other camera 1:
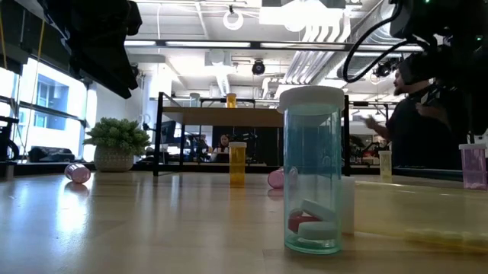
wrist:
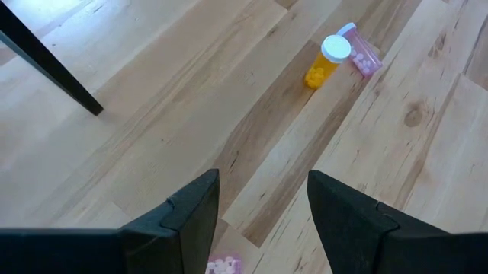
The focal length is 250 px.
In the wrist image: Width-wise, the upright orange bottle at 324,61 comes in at 2 centimetres.
